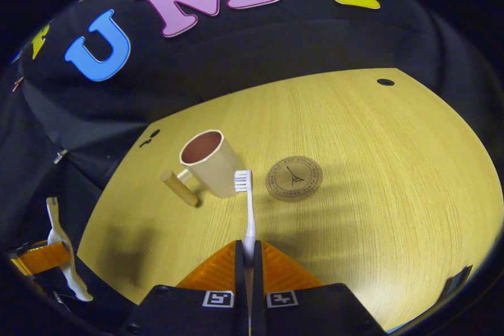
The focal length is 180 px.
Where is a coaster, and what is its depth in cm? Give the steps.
Position in the image: (294, 178)
Opposite edges: (266, 178), (321, 178)
Apparent size = 321 − 266 = 55 px
True size ≈ 9.3 cm
Distance = focal length × true size / apparent size = 180 × 9.3 / 55 = 30.4 cm
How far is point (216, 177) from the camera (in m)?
0.283
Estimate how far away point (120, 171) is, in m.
0.650
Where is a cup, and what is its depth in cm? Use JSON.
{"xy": [209, 164], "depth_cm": 26.1}
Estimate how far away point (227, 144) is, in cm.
27.9
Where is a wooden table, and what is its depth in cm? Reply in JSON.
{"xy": [386, 183], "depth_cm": 20.1}
